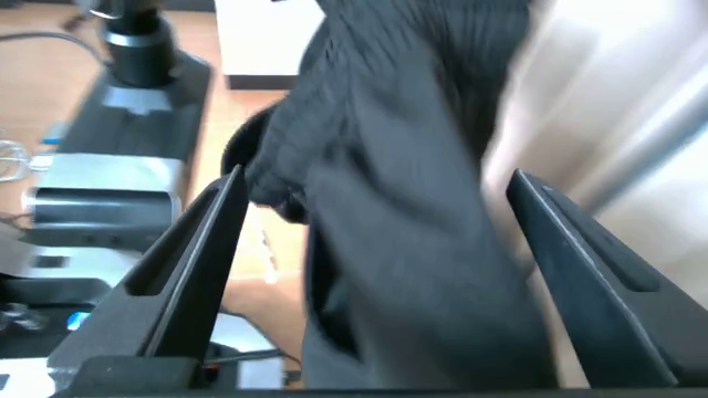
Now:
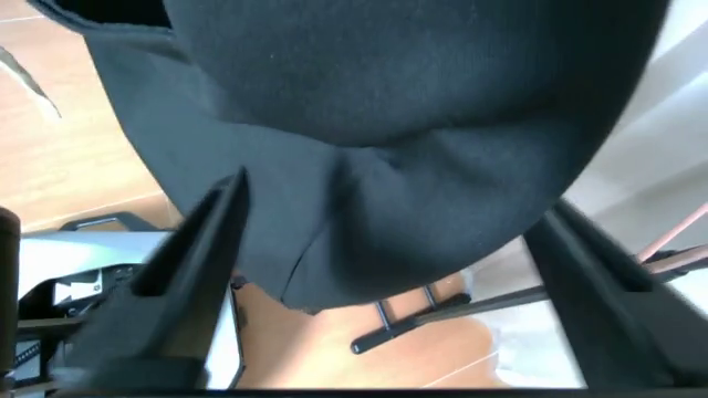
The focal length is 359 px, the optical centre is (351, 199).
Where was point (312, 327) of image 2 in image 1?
out of view
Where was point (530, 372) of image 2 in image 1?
out of view
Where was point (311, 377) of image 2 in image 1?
out of view
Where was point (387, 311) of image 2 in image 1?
out of view
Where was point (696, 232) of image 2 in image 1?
out of view
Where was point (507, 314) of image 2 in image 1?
out of view
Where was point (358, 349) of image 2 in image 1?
out of view
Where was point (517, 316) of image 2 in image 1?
out of view
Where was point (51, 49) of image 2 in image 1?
hidden
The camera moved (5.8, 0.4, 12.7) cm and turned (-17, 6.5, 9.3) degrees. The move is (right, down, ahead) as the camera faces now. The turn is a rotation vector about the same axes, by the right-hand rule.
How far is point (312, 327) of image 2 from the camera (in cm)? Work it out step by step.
In image 1: out of view, so can't triangulate
Depth ≈ 106.1 cm
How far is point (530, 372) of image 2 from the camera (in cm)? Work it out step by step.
In image 1: out of view, so can't triangulate
Depth ≈ 97.4 cm
